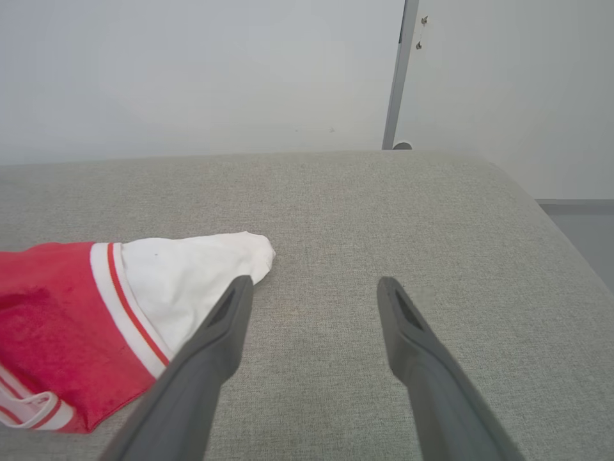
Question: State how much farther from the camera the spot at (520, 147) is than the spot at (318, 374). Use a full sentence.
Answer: The spot at (520, 147) sits deeper in the scene than the spot at (318, 374), by 0.478 m.

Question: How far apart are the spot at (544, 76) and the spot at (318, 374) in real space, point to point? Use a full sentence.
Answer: The spot at (318, 374) lies at a distance from the spot at (544, 76) of about 0.700 m.

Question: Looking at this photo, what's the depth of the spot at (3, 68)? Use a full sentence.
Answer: The spot at (3, 68) has a depth from the camera of 0.483 m.

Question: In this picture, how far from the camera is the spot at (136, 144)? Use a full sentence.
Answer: Measured from the camera, the spot at (136, 144) is 0.585 m away.

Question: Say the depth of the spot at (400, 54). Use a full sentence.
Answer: The distance from the camera to the spot at (400, 54) is 0.517 m.

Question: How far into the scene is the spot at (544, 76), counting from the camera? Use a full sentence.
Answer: Seen from the camera, the spot at (544, 76) lies at a depth of 0.585 m.

